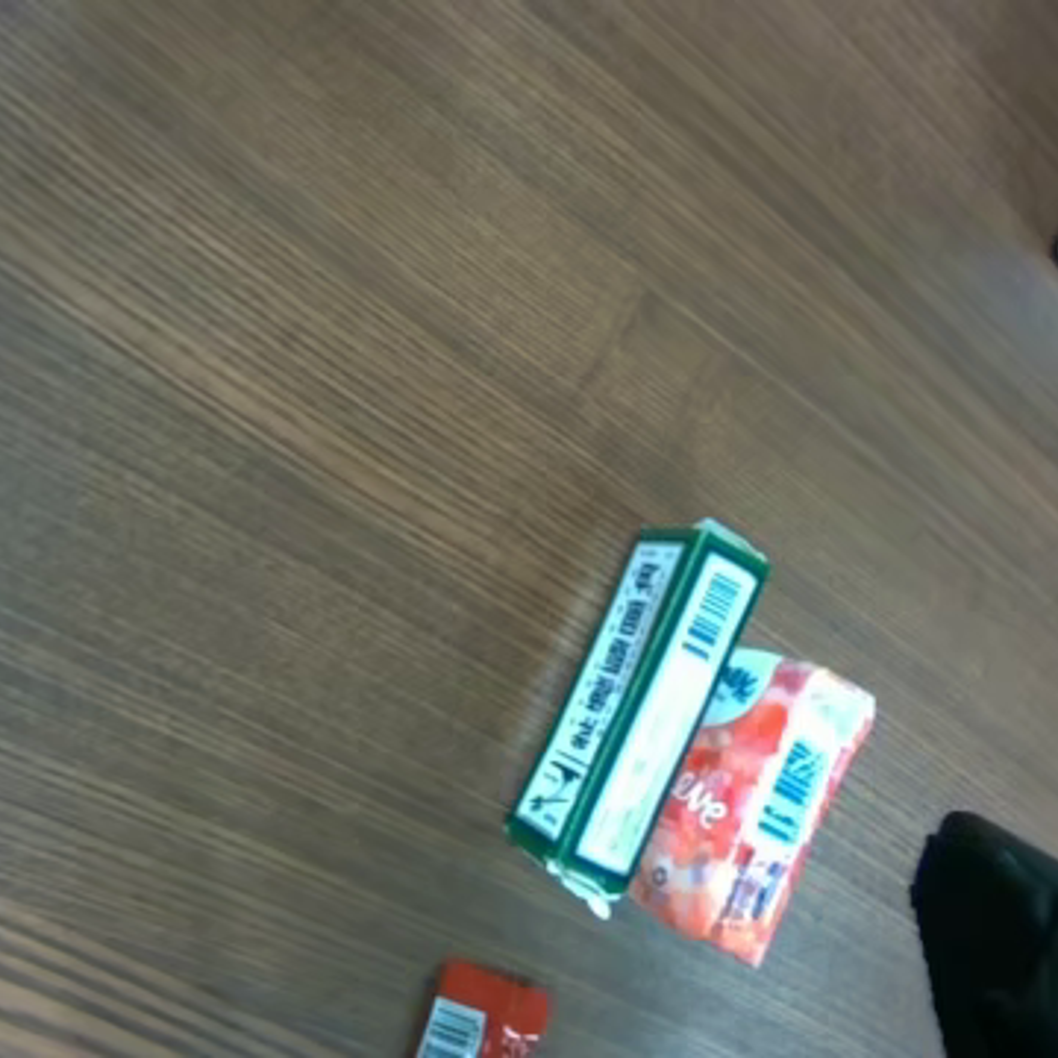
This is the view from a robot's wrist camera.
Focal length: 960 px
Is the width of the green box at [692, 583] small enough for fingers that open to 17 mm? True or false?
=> false
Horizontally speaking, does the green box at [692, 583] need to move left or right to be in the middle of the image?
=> left
